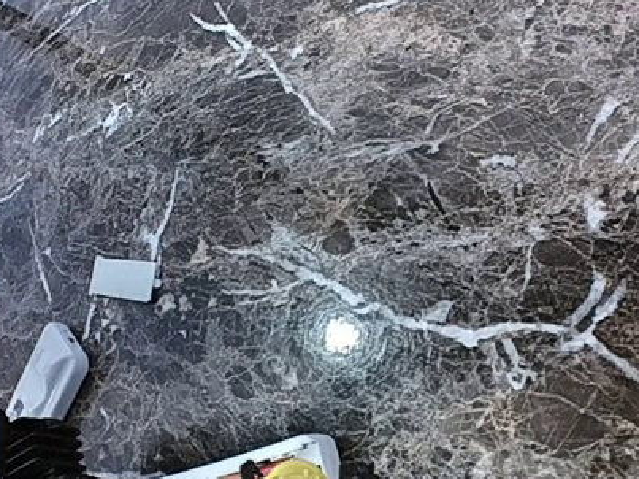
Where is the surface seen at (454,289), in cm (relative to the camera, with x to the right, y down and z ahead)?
(5.5, 2.0, 21.7)

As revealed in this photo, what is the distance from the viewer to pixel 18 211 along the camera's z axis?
0.416 m

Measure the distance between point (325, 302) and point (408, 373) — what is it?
51 millimetres

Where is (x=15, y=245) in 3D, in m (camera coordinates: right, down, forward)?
(-0.254, 0.006, 0.405)

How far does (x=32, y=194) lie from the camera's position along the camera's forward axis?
409 mm

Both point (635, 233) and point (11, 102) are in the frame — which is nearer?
point (635, 233)

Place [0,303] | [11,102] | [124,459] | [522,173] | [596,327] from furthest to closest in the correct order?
1. [11,102]
2. [0,303]
3. [124,459]
4. [522,173]
5. [596,327]

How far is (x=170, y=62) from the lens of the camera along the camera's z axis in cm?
35.4

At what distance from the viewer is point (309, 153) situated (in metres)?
0.271

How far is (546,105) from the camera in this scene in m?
0.215

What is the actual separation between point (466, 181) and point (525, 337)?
7.0cm

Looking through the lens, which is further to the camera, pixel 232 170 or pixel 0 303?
pixel 0 303

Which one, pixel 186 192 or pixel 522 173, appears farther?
pixel 186 192

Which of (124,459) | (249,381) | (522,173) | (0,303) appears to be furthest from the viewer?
(0,303)

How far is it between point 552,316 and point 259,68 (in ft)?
0.695

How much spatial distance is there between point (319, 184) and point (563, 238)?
0.119 m

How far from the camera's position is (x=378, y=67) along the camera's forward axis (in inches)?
10.36

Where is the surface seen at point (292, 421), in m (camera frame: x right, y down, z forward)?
(-0.012, 0.083, 0.238)

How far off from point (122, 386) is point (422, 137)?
0.218m

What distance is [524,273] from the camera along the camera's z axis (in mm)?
204

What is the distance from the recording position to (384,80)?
26.0cm

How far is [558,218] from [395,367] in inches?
3.55

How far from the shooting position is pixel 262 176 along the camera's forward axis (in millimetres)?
284
